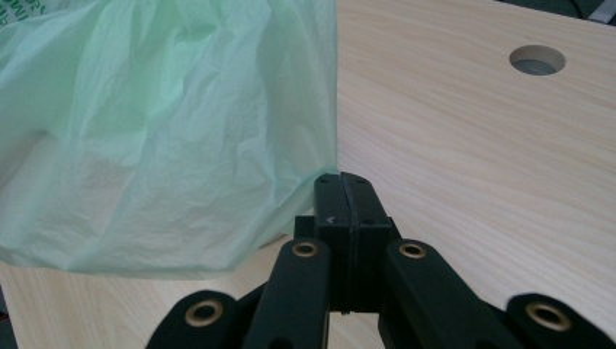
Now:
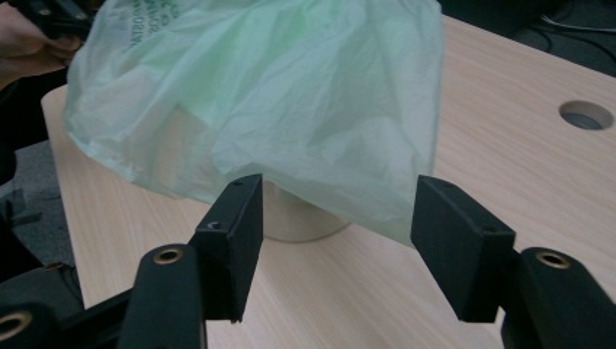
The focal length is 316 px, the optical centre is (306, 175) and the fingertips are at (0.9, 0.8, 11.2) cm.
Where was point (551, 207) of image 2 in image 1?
[511, 165]
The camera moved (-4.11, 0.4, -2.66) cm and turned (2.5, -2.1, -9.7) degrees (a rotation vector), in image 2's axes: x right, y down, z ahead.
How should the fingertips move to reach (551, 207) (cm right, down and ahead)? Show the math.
Same point in image 1: (511, 165)
Lens distortion: small
Corrected for the turn = (511, 165) rotated by (-2.5, 2.1, 9.7) degrees = (526, 215)
Shift in x = 526 − 551 = -25 px
Pixels from centre = 526 − 306 = 220 px
Depth = (focal length × move right − pixels from centre × move ahead) / shift = (316 × (-4.11) − 220 × (-2.66)) / (-25) = (-1298.76 − (-585.2)) / (-25) = -713.56 / (-25) = 28.5 cm
Right of the camera ≈ 22.3 cm
Down from the camera ≈ 2.9 cm
Offset = (right, down, depth) − fingertips = (22.3, 2.9, 28.5) − (0.9, 0.8, 11.2) = (21.4, 2.1, 17.3) cm
Would the fingertips close on that exact spot? no
